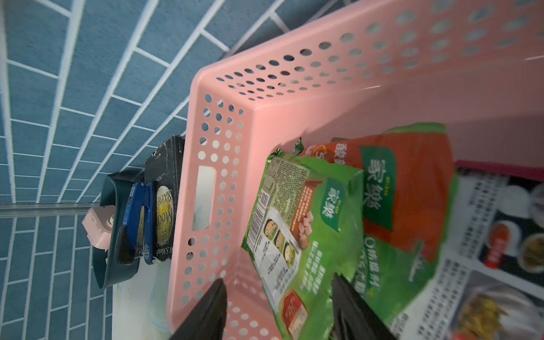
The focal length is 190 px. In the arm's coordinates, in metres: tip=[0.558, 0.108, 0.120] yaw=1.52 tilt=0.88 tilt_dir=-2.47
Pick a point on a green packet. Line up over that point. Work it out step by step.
Green packet: pixel (309, 235)
Where the gripper would land: (316, 265)
Offset right in the picture ≈ -0.008 m
Offset up in the picture ≈ 0.017 m
Picture right, in the arm's axes = (cos(yaw), sin(yaw)) = (cos(1.52), sin(1.52)) = (0.051, 0.999)
Picture up, in the arm's axes = (-sin(yaw), cos(yaw)) = (-0.999, 0.051)
Move = offset right × picture right + offset up × picture up = -0.008 × (0.051, 0.999) + 0.017 × (-0.999, 0.051) = (-0.017, -0.007) m
Target = tip + move = (0.558, 0.108) + (-0.017, -0.007) = (0.541, 0.101) m
Distance to move = √((-0.017)² + (-0.007)²) = 0.018 m
Lined up to begin with (within 0.02 m)? 0.018 < 0.02, so yes
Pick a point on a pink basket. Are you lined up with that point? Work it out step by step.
Pink basket: pixel (265, 118)
Where the gripper would land: (316, 265)
Offset right in the picture ≈ -0.096 m
Offset up in the picture ≈ 0.144 m
Picture right, in the arm's axes = (cos(yaw), sin(yaw)) = (cos(1.52), sin(1.52)) = (0.051, 0.999)
Picture up, in the arm's axes = (-sin(yaw), cos(yaw)) = (-0.999, 0.051)
Move = offset right × picture right + offset up × picture up = -0.096 × (0.051, 0.999) + 0.144 × (-0.999, 0.051) = (-0.149, -0.089) m
Target = tip + move = (0.558, 0.108) + (-0.149, -0.089) = (0.409, 0.019) m
Distance to move = √((-0.149)² + (-0.089)²) = 0.174 m
Lined up (within 0.02 m)? 0.174 ≥ 0.02, so no
